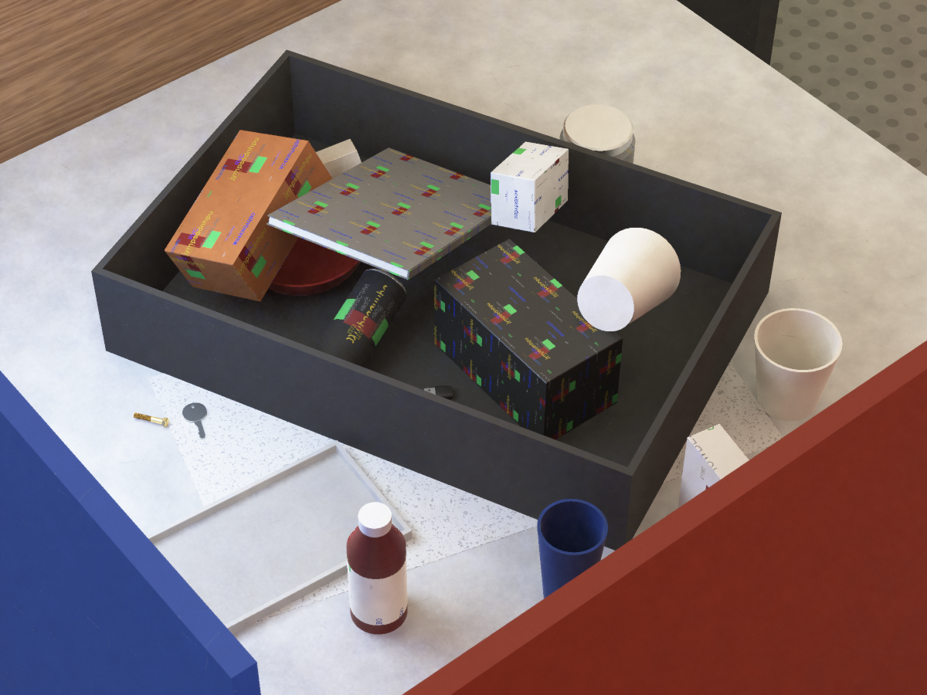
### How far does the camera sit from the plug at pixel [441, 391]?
2.10 m

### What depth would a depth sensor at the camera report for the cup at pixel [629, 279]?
2.01 m

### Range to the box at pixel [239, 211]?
2.09 m

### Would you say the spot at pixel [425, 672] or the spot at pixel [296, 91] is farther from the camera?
the spot at pixel [296, 91]

